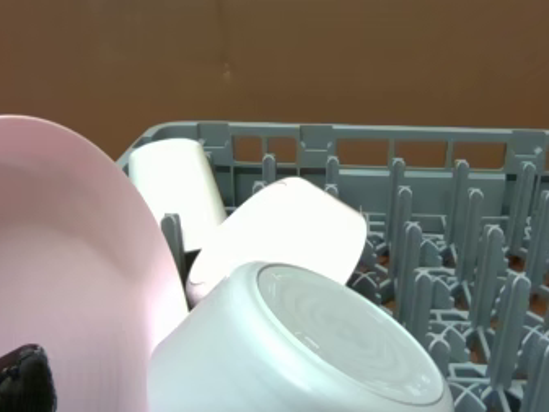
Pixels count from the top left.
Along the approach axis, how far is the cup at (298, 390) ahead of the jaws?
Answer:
4.6 centimetres
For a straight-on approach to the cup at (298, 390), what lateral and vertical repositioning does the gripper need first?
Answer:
0.2 centimetres to the left / 5.1 centimetres down
